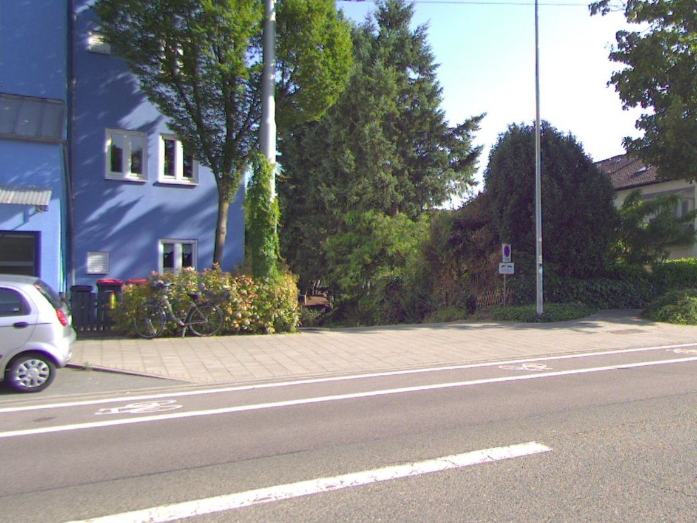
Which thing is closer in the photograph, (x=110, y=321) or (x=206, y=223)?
(x=110, y=321)

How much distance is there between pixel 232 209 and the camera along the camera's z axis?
1758 centimetres

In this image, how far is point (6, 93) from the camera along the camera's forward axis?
1476 cm

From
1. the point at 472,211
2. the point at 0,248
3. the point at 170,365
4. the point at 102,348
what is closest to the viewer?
the point at 170,365

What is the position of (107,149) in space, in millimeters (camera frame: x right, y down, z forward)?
(-7279, -3304, 19891)

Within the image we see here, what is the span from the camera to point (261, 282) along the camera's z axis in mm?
13873

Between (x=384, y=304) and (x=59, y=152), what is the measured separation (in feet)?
53.6

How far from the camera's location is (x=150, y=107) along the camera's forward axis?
16.9 m

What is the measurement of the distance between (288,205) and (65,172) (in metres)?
20.9

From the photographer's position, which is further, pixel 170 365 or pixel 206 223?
pixel 206 223

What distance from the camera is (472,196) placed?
2208cm

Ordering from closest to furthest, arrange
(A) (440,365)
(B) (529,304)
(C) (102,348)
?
1. (A) (440,365)
2. (C) (102,348)
3. (B) (529,304)

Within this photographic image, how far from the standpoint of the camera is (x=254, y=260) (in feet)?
46.4

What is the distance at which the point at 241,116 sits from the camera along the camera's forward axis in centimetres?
1498

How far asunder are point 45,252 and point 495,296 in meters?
12.9

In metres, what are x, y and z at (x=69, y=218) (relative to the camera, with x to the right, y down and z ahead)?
(-6.82, -1.02, 16.20)

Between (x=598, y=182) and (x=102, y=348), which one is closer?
(x=102, y=348)

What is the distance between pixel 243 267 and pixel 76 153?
15.9 ft

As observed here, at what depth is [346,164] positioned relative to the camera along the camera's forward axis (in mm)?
31549

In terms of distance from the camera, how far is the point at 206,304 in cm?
1335

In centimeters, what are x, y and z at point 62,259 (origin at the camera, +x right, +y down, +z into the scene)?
(-698, -5, 1618)

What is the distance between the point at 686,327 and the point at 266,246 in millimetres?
10776

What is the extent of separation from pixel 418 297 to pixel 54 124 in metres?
16.0
